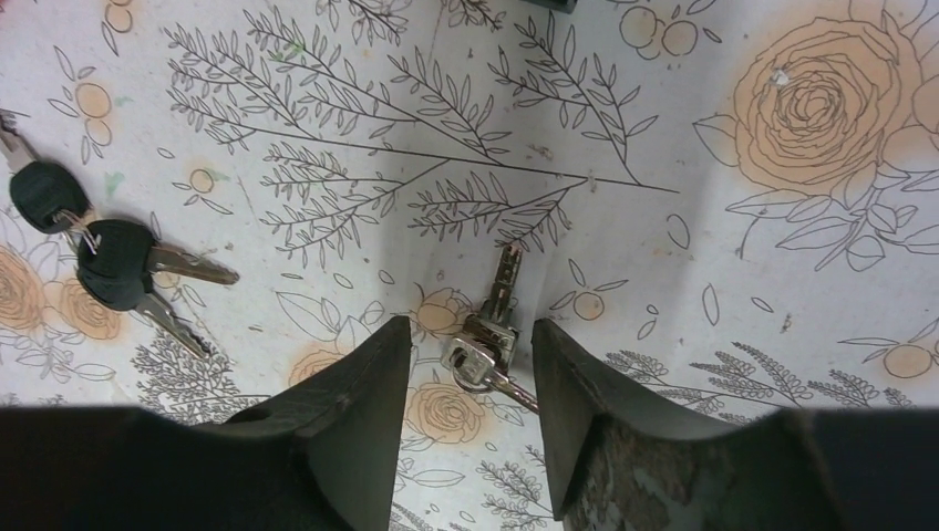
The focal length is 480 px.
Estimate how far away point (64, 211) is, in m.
0.165
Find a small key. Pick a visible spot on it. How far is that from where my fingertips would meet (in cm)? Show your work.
Where the fingertips would meet: pixel (471, 330), depth ≈ 14.9 cm
Small key: pixel (47, 194), depth ≈ 16.4 cm
Forward = object depth - fingertip depth = 16.4 - 14.9 = 1.5 cm
Right of the fingertips ≈ -14.7 cm
Down from the fingertips ≈ -4.5 cm
Distance = sqrt(forward^2 + right^2 + down^2) = sqrt(1.5^2 + (-14.7)^2 + (-4.5)^2) = 15.4 cm
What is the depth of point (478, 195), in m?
0.141
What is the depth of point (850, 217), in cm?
12.4
